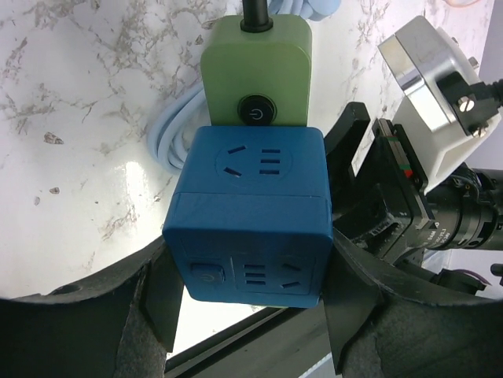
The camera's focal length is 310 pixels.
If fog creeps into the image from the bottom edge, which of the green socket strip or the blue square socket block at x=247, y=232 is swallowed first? The blue square socket block
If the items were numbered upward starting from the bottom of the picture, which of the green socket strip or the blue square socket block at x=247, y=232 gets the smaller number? The blue square socket block
